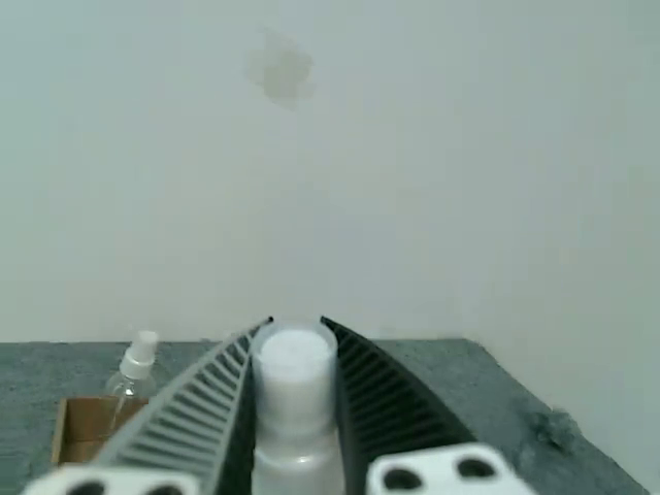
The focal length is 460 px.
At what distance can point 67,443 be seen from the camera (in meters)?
0.378

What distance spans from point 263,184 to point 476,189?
13.26 inches

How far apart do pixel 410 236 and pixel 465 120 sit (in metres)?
0.183

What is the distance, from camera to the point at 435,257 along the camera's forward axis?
29.54 inches

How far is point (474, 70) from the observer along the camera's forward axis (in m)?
0.597

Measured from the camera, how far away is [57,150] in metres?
0.469

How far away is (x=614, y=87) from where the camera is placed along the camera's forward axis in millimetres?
665

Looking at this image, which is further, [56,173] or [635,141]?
[635,141]

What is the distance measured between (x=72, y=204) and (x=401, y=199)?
0.417m

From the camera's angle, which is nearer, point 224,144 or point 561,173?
point 224,144

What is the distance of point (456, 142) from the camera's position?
2.161 ft

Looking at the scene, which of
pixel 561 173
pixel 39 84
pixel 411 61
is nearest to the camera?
pixel 39 84

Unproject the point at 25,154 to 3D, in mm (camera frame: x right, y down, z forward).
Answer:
(-298, -97, 460)

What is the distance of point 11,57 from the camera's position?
1.358ft

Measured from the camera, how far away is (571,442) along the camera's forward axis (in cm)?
59.3

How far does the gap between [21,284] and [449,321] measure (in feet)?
2.136

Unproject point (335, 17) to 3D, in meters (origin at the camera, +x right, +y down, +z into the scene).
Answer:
(0.008, -0.255, 0.505)

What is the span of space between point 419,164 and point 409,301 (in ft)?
0.786

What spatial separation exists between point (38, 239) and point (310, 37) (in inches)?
14.52

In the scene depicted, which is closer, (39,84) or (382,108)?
(39,84)

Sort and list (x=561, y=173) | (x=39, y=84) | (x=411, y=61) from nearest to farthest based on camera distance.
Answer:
(x=39, y=84) < (x=411, y=61) < (x=561, y=173)

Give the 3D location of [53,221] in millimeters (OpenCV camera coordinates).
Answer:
(-297, -34, 504)

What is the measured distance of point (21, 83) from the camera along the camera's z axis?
428 mm
